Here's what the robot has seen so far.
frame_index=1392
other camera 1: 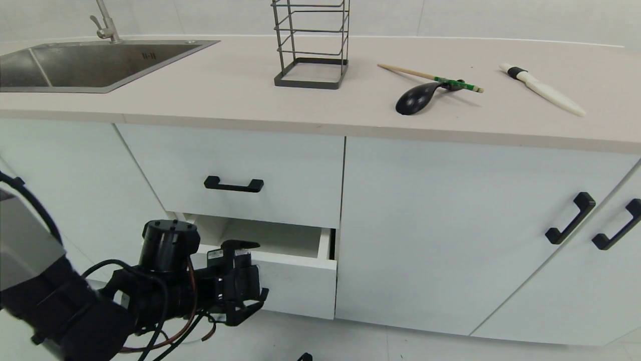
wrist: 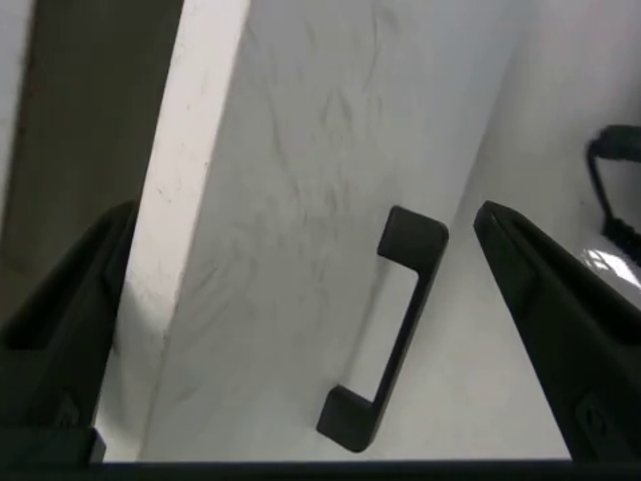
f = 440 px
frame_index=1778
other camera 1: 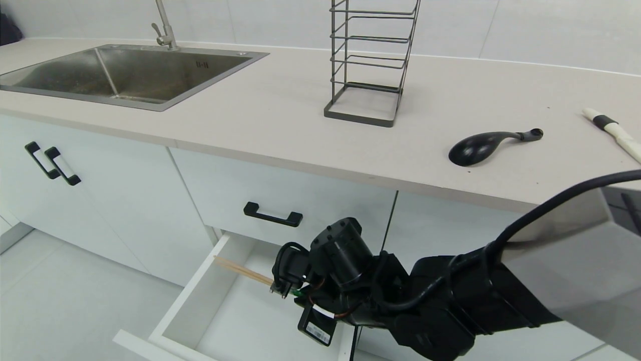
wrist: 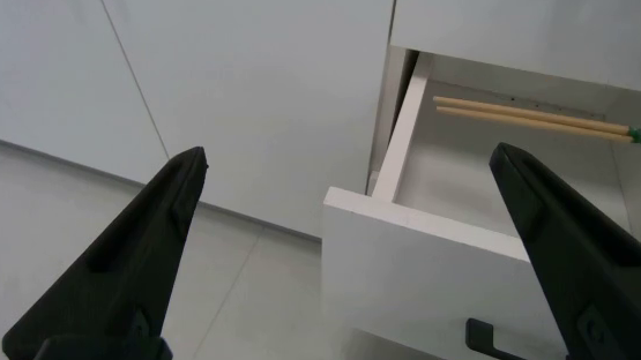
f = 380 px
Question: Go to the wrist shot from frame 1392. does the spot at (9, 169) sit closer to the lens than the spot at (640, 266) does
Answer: Yes.

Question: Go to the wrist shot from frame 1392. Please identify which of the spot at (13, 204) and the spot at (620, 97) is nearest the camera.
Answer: The spot at (13, 204).

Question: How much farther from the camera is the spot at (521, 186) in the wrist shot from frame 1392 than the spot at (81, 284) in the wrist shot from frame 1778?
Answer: 39.7 cm.

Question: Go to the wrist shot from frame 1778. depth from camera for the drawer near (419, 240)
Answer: Approx. 26.3 cm.

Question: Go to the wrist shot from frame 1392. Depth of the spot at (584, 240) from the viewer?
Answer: Approx. 44.6 cm.

